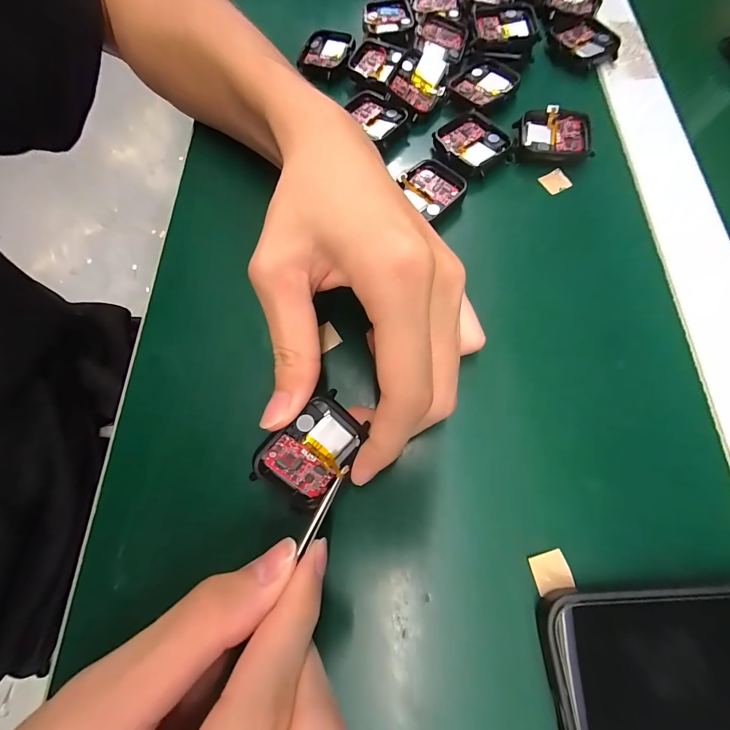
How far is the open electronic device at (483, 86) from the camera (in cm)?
21.9
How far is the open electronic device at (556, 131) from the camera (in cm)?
20.3
